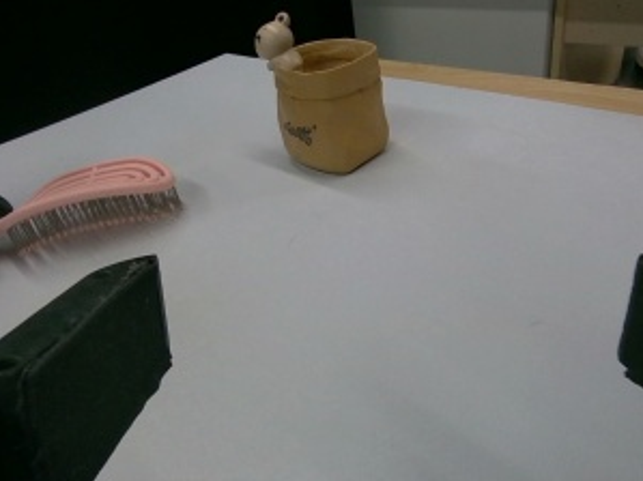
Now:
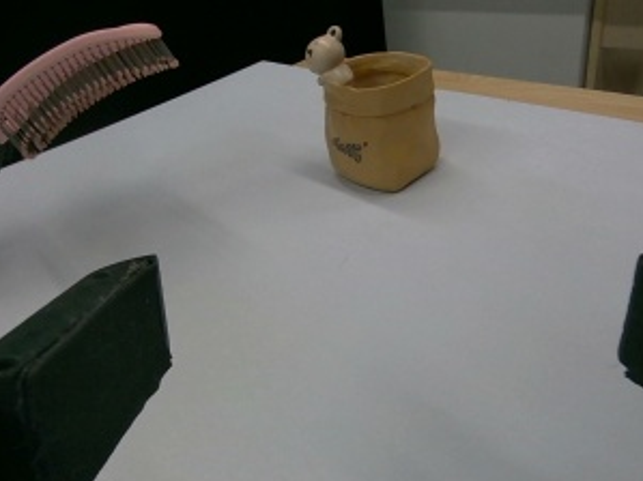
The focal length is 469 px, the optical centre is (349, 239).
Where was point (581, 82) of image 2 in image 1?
[544, 75]
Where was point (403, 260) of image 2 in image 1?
[349, 236]
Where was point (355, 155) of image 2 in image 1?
[306, 138]
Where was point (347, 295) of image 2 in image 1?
[294, 269]
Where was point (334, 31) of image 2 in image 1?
[282, 17]
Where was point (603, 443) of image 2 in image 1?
[519, 391]
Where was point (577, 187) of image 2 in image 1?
[516, 166]
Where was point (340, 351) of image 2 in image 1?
[284, 320]
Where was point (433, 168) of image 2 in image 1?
[383, 151]
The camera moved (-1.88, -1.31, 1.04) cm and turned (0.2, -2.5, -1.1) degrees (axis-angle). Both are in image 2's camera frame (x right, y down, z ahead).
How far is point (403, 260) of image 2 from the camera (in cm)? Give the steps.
In image 1: (349, 236)
Lens distortion: small
Corrected for the turn = (349, 236) rotated by (-0.2, 2.5, 1.1) degrees = (370, 238)
Shift in x = 370 − 403 = -33 px
Pixels from centre = 370 − 349 = 21 px
Depth = (focal length × move right − pixels from centre × move ahead) ÷ shift = (469 × (-1.88) − 21 × 1.04) ÷ (-33) = (-881.72 − 21.84) ÷ (-33) = -903.56 ÷ (-33) = 27.4 cm
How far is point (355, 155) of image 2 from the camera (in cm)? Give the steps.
In image 1: (306, 138)
Lens distortion: small
Corrected for the turn = (306, 138) rotated by (-0.2, 2.5, 1.1) degrees = (329, 139)
Shift in x = 329 − 355 = -26 px
Pixels from centre = 329 − 349 = -20 px
Depth = (focal length × move right − pixels from centre × move ahead) ÷ shift = (469 × (-1.88) − (-20) × 1.04) ÷ (-26) = (-881.72 − (-20.8)) ÷ (-26) = -860.92 ÷ (-26) = 33.1 cm
